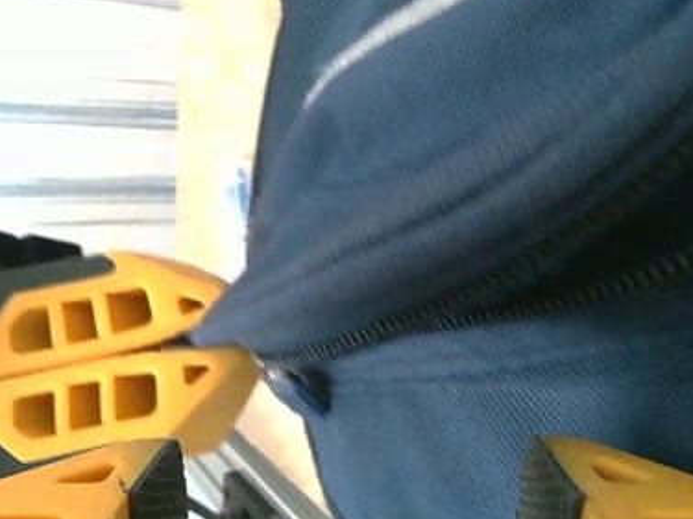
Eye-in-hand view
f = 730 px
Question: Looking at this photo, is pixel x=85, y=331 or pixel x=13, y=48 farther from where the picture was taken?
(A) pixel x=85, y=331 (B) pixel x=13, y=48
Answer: (B)

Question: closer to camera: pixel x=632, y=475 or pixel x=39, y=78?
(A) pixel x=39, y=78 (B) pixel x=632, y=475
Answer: (B)

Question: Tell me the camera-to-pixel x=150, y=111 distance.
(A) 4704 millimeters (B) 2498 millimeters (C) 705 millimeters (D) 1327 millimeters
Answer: (C)

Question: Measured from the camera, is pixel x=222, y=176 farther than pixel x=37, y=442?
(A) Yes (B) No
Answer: (A)

